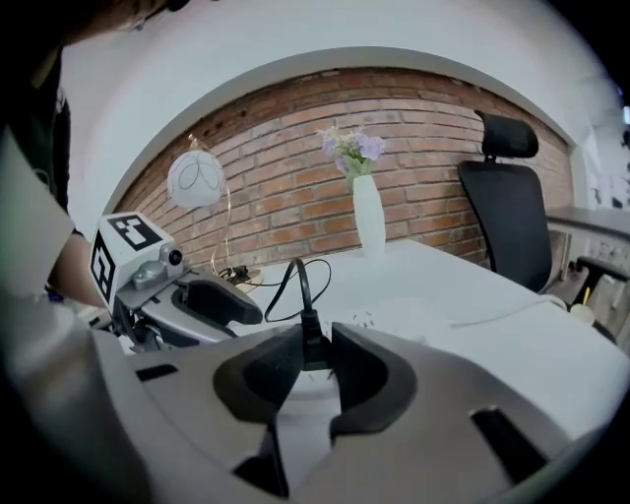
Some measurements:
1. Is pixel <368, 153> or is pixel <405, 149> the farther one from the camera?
Pixel <405, 149>.
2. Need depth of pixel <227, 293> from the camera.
Approximately 16.2 cm.
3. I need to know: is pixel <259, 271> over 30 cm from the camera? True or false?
True.
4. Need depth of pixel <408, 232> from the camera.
Approximately 48.9 cm.
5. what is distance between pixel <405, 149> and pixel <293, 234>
Approximately 51.0 cm.
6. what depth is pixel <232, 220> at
Approximately 54.5 cm.
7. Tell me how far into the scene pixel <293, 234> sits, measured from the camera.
Approximately 53.4 cm.
